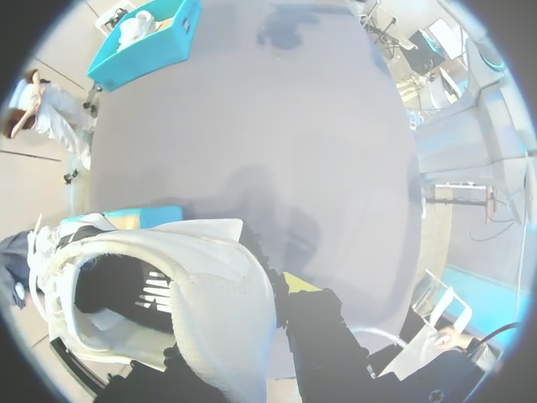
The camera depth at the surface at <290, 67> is 34.6 centimeters.
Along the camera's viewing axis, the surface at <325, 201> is 36.1 centimeters out.
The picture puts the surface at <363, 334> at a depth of 38.7 centimeters.
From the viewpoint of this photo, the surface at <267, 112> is 34.7 centimeters away.
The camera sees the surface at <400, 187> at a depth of 37.4 centimeters.
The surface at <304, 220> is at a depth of 36.0 centimeters.
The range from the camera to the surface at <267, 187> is 35.3 centimeters.
